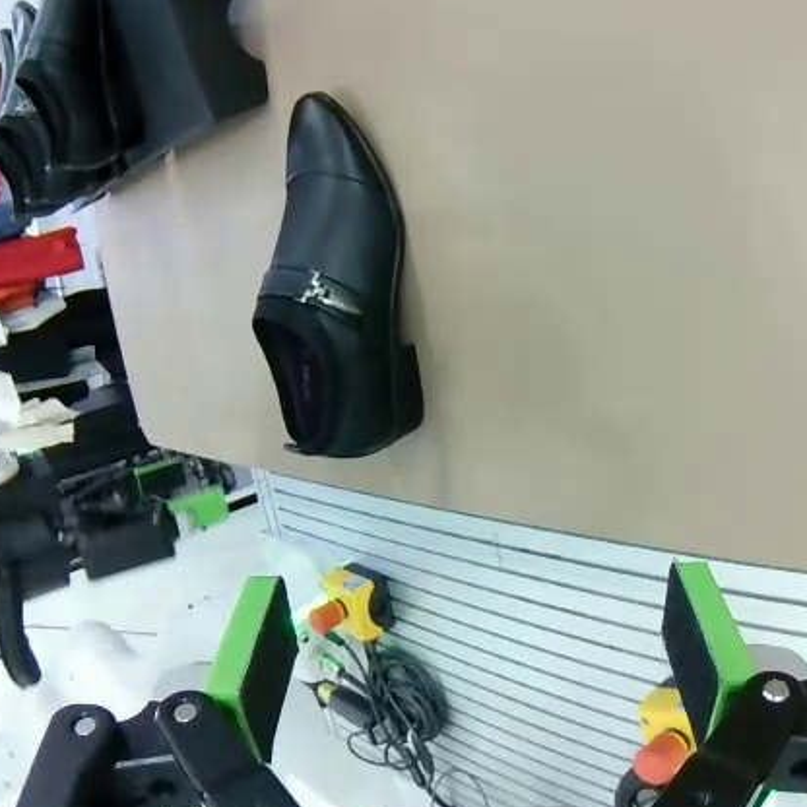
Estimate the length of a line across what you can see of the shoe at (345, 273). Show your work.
True span ≈ 9.9 cm
Opposite edges: (263, 283), (400, 267)
Span in pixels = √((400 - 263)² + (283 - 267)²) = 138 px
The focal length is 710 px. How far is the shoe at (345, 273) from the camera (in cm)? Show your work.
Depth = focal length × true span / span in pixels = 710 × 9.9 / 138 = 50.9 cm
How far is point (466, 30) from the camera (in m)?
0.415
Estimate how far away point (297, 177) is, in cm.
49.9
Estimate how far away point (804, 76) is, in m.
0.290
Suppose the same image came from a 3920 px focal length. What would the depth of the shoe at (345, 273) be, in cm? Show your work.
Depth = focal length × true span / span in pixels = 3920 × 9.9 / 138 = 281.2 cm
